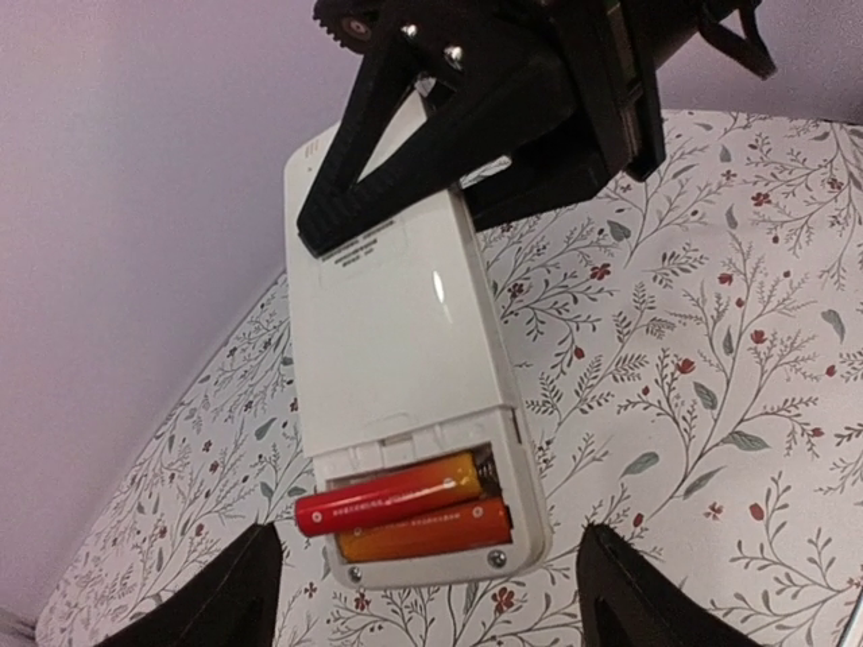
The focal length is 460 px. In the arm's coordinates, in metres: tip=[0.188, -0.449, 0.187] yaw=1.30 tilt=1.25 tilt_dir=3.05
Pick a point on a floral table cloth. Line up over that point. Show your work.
Floral table cloth: pixel (681, 310)
Spot straight below the gripper: (429, 554)
Gap right in the picture ≈ 0.111 m
Gap up in the picture ≈ 0.186 m
Picture right, in the arm's axes = (cos(yaw), sin(yaw)) = (cos(1.30), sin(1.30)) = (0.267, 0.964)
Picture up, in the arm's axes = (-sin(yaw), cos(yaw)) = (-0.964, 0.267)
Move = gap right × picture right + gap up × picture up = 0.111 × (0.267, 0.964) + 0.186 × (-0.964, 0.267) = (-0.150, 0.157) m
Goal = tip + move = (0.188, -0.449) + (-0.150, 0.157) = (0.038, -0.292) m
Distance to move = √((-0.150)² + 0.157²) = 0.217 m
Lined up to begin with (within 0.02 m)? 0.217 ≥ 0.02, so no
